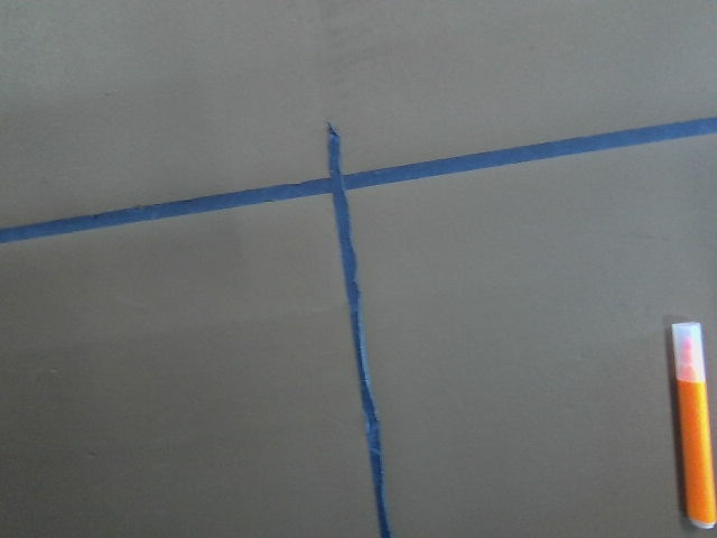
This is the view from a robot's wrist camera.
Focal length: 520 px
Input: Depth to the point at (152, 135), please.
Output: roughly 347 mm
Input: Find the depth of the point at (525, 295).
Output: roughly 341 mm
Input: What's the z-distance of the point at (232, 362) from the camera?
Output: roughly 354 mm
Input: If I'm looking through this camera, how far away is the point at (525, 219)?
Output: roughly 338 mm
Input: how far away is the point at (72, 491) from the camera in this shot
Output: roughly 365 mm
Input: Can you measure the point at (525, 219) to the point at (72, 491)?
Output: roughly 364 mm
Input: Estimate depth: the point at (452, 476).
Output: roughly 351 mm
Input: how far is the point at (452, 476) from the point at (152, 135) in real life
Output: roughly 304 mm
